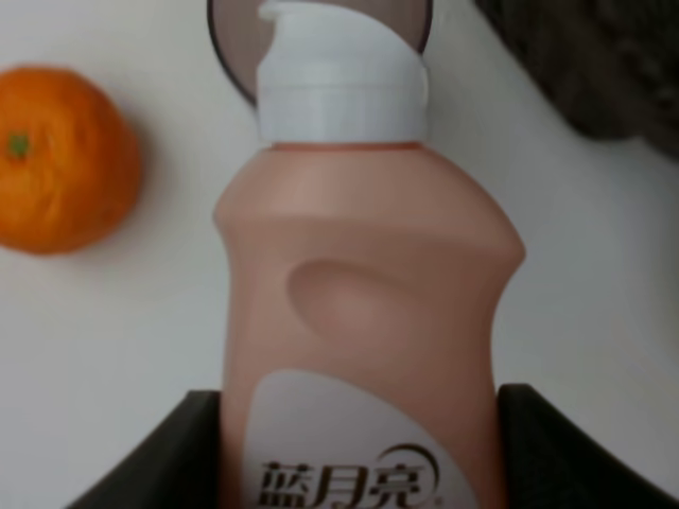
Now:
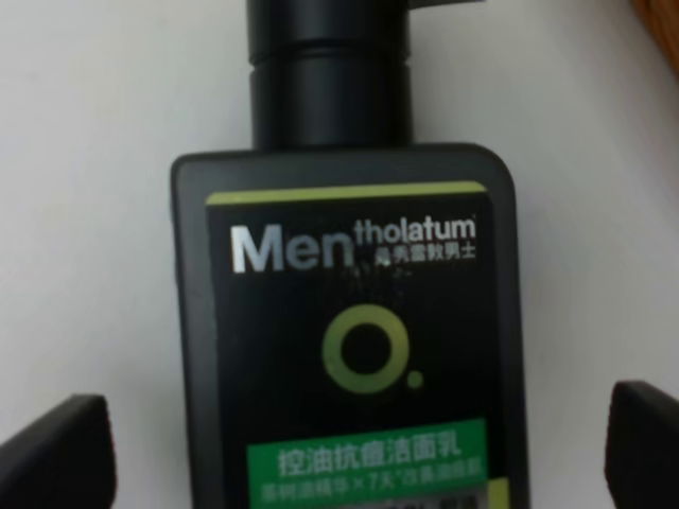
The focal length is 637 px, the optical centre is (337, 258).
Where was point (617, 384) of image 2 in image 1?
on the gripper
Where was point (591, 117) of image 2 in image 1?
out of view
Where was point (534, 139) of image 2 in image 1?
out of view
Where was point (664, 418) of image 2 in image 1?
on the gripper
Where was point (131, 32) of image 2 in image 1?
out of view
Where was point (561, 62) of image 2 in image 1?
out of view
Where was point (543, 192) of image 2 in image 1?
out of view
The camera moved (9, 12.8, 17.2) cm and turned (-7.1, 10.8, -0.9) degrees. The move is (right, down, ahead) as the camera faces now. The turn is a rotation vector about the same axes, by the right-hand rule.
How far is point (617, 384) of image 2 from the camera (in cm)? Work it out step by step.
Match in image 1: it moves with the camera, so can't triangulate
Estimated depth: about 11.6 cm
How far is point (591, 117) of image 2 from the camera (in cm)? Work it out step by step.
Match in image 1: out of view, so can't triangulate
Estimated depth: about 15.2 cm
